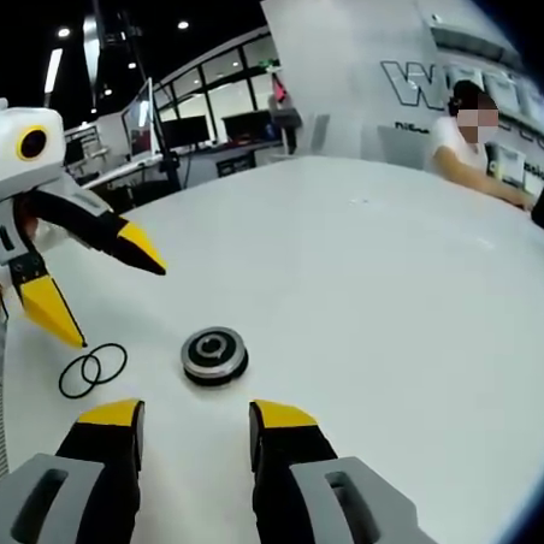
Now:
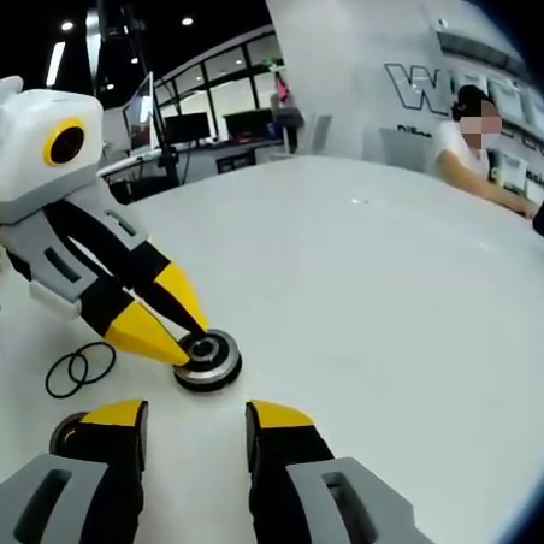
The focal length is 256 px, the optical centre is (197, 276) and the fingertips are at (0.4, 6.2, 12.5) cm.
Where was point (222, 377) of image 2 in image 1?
[229, 372]
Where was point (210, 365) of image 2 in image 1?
[217, 361]
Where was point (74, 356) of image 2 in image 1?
[86, 358]
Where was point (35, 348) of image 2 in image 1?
[47, 351]
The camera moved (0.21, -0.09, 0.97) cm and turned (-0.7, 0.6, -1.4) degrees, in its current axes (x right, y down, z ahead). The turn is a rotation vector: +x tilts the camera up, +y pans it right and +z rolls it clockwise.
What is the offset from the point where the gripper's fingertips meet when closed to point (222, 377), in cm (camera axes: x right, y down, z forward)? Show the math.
Same point in image 1: (229, 372)
Lens distortion: small
Without the rotation = (229, 372) rotated by (0.7, -0.6, 1.4) degrees = (224, 369)
Parallax in y = 369 - 377 = -8 px, too small to triangulate
Depth by eye: about 13.6 cm
Right of the camera: about 1.4 cm
Down from the camera: about 5.7 cm
From the fingertips = (right, down, depth) - fingertips = (1.4, 5.7, 13.6) - (0.4, 6.2, 12.5) = (1.0, -0.5, 1.1) cm
Would closing now pinch that exact spot? maybe
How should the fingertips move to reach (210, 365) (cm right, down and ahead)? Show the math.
Same point in image 1: (217, 361)
Lens distortion: small
Without the rotation = (217, 361) rotated by (0.7, -0.6, 1.4) degrees = (212, 358)
Parallax in y = 358 - 365 = -7 px, too small to triangulate
Depth by eye: about 14.0 cm
Right of the camera: about 0.7 cm
Down from the camera: about 5.1 cm
From the fingertips = (right, down, depth) - fingertips = (0.7, 5.1, 14.0) - (0.4, 6.2, 12.5) = (0.3, -1.1, 1.5) cm
Would closing now pinch that exact spot? maybe
